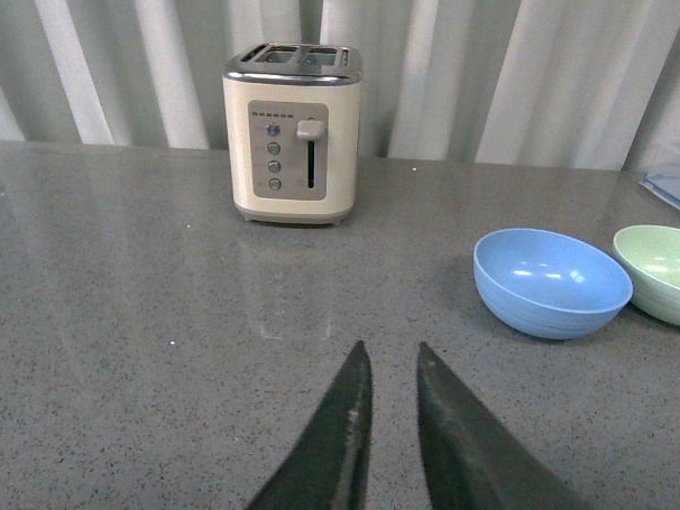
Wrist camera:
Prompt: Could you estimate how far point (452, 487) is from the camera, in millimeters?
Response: ~74 mm

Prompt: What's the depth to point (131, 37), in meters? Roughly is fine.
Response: ~0.72 m

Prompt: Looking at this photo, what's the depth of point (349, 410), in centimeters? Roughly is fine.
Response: ~7 cm

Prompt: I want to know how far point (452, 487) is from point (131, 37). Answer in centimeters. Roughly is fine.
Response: ~83 cm

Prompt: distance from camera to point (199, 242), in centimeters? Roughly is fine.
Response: ~52 cm

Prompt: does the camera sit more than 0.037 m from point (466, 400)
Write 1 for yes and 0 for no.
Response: 1

